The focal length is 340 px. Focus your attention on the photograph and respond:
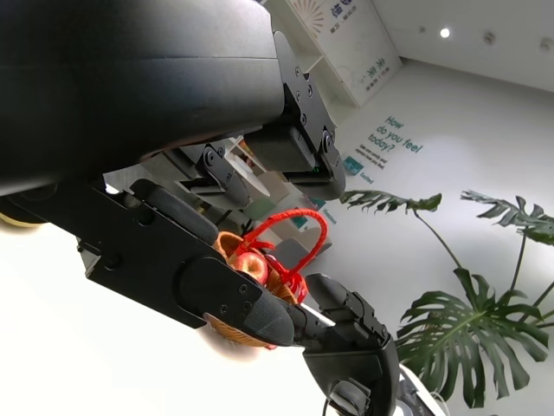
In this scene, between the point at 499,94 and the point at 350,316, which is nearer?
the point at 350,316

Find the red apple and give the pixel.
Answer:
(253, 264)

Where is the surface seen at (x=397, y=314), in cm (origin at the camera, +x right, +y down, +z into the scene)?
(90.3, 82.7, 266.2)

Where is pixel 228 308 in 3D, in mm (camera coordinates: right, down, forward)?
(-17, 32, 107)

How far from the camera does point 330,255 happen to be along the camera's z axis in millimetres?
3324

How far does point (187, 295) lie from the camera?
0.325 feet

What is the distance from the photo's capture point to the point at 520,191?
8.372 feet

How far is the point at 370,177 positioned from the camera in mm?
3502

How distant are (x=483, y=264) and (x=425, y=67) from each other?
235.3 centimetres

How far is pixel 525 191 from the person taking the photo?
8.292 feet

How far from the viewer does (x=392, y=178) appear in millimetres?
3319

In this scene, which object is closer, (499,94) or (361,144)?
(499,94)

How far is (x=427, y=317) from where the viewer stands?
154.1 centimetres

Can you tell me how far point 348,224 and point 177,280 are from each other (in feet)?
10.992

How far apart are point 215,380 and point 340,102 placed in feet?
13.922

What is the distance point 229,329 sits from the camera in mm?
493

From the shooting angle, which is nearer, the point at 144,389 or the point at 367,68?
the point at 144,389

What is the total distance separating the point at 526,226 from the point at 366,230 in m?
1.522
